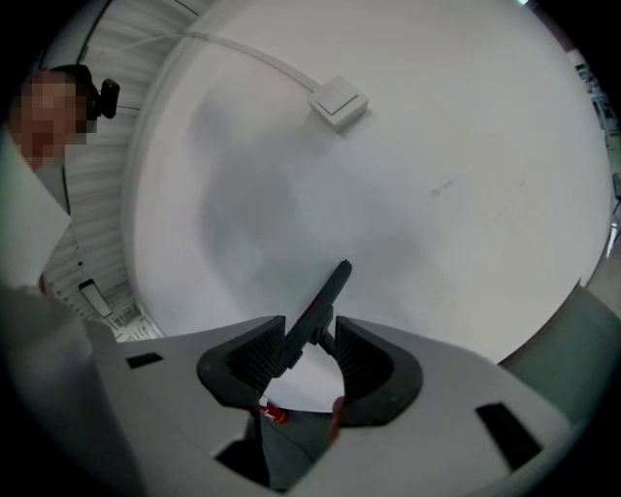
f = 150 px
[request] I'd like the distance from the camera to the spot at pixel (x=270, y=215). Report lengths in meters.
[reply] Roughly 0.363 meters from the viewpoint.
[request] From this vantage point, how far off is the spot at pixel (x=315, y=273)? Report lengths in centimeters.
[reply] Close to 37.8 centimeters.
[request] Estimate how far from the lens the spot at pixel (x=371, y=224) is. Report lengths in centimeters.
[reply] It's 30.3 centimeters away.
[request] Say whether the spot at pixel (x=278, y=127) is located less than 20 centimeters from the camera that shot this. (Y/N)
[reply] N
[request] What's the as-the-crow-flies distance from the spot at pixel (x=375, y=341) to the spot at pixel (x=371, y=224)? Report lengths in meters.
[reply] My estimate is 0.274 meters.
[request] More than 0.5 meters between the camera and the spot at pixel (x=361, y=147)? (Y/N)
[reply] N
